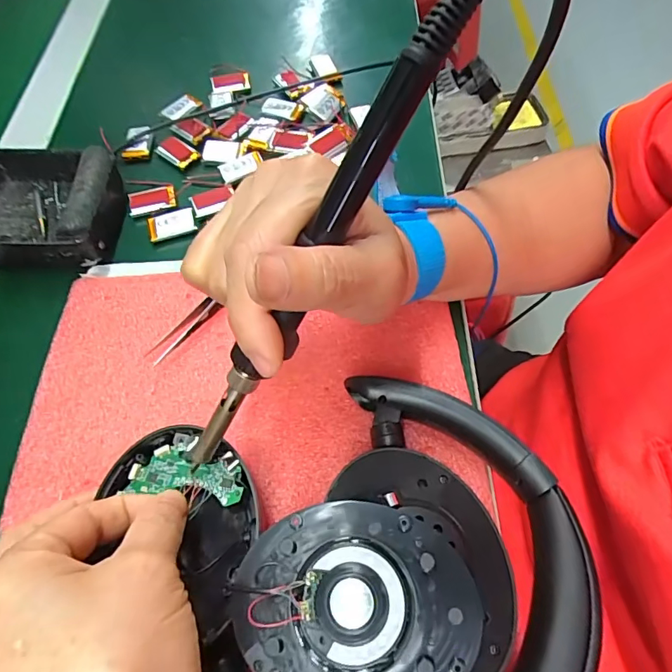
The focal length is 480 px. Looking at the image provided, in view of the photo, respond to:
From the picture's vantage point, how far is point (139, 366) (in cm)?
26.4

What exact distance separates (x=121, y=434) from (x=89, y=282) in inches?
4.13

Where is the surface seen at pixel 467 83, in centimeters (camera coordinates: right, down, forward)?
(14.8, -28.4, 53.8)

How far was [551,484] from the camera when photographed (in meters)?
0.20

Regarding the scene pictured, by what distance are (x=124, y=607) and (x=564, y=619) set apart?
0.16 meters

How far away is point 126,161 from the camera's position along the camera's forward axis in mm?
357

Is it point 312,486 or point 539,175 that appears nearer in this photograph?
point 312,486

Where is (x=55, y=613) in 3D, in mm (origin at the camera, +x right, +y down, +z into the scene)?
(-77, 76, 130)

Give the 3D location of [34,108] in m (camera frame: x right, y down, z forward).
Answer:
(-0.796, -0.601, 1.262)

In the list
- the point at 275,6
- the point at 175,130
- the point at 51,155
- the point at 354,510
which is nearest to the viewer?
the point at 354,510

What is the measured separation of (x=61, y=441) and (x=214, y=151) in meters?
0.22

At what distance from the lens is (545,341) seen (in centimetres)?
55.0

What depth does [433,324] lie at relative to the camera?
270mm

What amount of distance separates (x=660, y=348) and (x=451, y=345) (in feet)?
0.32

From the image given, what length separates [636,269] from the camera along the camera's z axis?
0.809 feet

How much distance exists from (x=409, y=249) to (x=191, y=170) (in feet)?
0.68

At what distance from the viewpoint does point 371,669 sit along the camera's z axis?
16.1 centimetres

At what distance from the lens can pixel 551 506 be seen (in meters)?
0.20

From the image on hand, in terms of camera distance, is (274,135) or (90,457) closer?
(90,457)

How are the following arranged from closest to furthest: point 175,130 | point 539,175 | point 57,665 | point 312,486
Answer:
point 57,665, point 312,486, point 539,175, point 175,130

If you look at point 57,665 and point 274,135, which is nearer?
point 57,665

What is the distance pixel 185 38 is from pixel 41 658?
1.04m

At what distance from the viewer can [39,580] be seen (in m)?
0.14
